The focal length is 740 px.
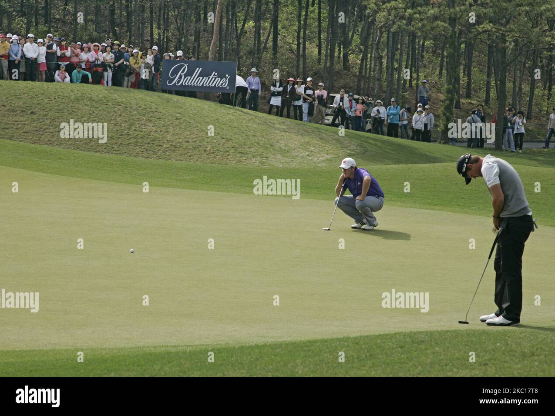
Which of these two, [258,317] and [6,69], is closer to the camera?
[258,317]

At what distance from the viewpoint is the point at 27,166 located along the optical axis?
23.2 metres

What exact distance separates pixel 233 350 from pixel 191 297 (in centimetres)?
232

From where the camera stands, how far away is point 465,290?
9.65 m

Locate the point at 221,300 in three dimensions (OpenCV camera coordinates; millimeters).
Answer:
(-641, 1051, 8499)

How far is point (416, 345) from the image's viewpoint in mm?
6454

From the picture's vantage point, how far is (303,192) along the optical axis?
73.9ft

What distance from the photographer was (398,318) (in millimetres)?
7997

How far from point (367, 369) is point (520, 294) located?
2.86m

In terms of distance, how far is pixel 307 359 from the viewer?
6.13 metres

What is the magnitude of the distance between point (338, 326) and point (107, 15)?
68.1m

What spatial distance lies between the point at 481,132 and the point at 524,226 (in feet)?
121

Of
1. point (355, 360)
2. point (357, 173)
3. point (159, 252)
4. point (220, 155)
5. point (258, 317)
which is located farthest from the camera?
point (220, 155)

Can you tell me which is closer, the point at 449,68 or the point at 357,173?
the point at 357,173

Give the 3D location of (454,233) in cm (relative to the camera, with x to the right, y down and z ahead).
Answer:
(356, 51, 1496)

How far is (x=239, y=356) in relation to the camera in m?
6.18

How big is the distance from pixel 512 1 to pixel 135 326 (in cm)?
3831

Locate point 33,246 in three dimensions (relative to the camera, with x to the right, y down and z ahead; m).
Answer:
(-3.69, 0.59, 11.24)

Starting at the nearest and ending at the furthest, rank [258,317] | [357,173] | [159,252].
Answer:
[258,317] < [159,252] < [357,173]

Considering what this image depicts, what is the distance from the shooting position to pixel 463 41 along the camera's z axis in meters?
47.1

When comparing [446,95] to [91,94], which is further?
[446,95]

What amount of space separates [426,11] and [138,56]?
17.0m

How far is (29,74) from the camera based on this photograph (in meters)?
35.3
